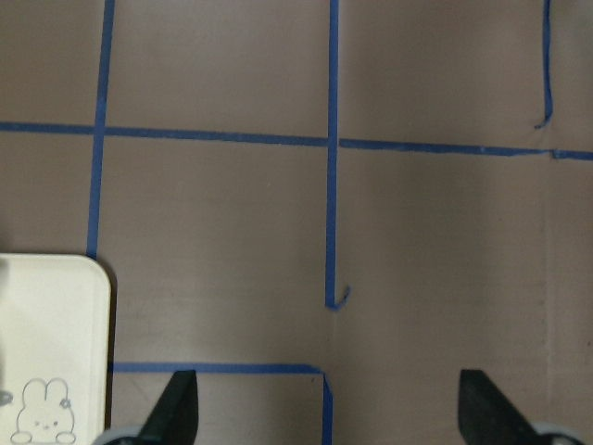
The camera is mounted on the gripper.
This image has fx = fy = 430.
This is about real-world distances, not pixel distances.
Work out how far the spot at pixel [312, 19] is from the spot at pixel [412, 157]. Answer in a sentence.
The 3D distance between the spot at pixel [312, 19] and the spot at pixel [412, 157] comes to 18.6 cm.
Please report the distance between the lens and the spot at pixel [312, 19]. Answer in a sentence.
Looking through the camera, the spot at pixel [312, 19] is about 46.9 cm away.
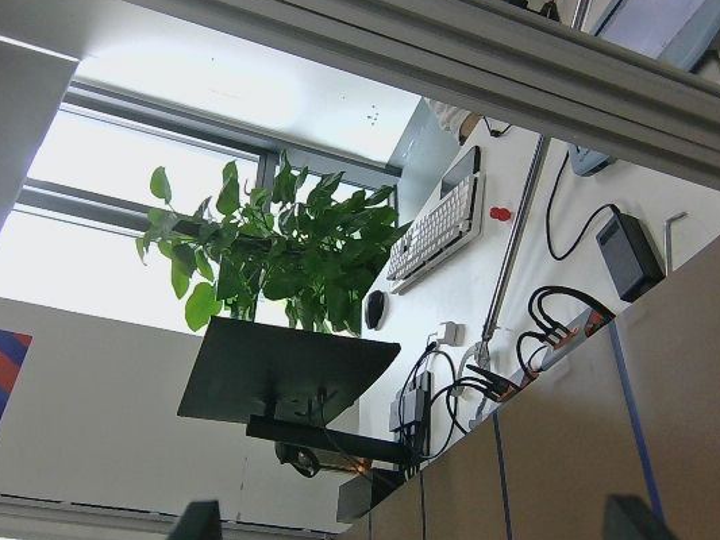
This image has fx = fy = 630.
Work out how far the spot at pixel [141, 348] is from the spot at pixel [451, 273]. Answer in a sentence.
The 3D distance between the spot at pixel [141, 348] and the spot at pixel [451, 273] comes to 184.1 cm.
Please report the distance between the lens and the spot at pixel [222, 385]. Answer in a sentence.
Looking through the camera, the spot at pixel [222, 385] is about 116.4 cm away.
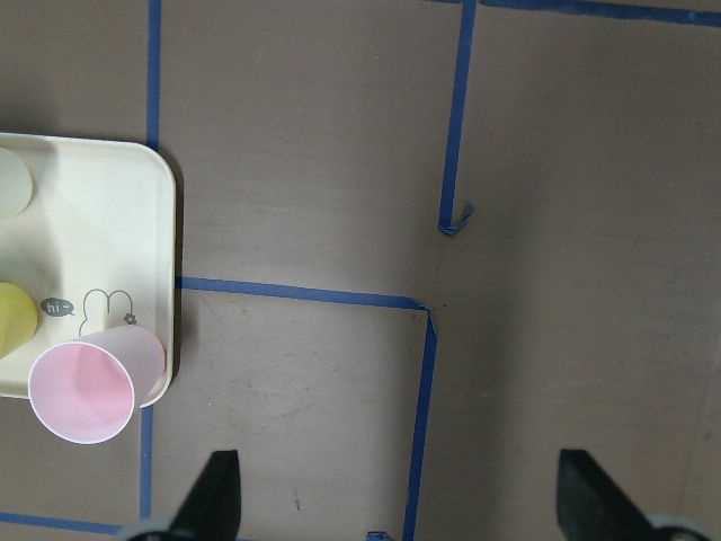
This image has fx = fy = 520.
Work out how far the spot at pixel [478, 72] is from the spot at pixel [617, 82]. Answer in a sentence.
The 3D distance between the spot at pixel [478, 72] and the spot at pixel [617, 82] comes to 10.7 cm.
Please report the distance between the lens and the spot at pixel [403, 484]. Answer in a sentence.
Looking through the camera, the spot at pixel [403, 484] is about 46.3 cm away.
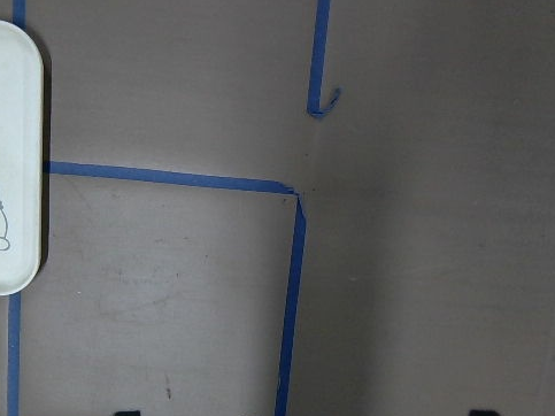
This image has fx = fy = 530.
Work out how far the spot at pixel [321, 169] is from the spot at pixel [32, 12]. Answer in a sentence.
The 3D distance between the spot at pixel [321, 169] and the spot at pixel [32, 12] comes to 26.3 cm.
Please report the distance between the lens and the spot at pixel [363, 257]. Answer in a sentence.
Looking through the camera, the spot at pixel [363, 257] is about 46.4 cm away.
